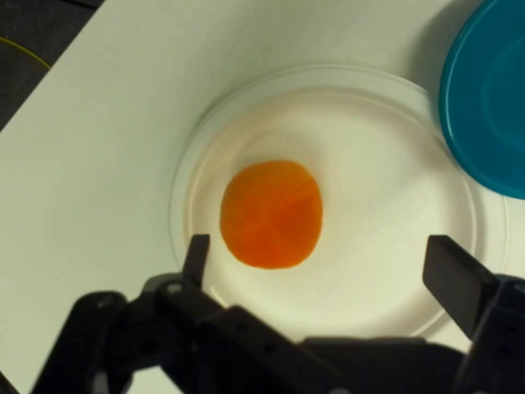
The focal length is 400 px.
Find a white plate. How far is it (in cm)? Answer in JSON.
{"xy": [337, 118], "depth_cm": 21.0}
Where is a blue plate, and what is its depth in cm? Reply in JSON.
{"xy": [514, 71], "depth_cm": 17.7}
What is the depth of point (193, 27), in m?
0.22
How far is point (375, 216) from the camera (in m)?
0.22
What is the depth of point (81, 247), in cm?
28.8
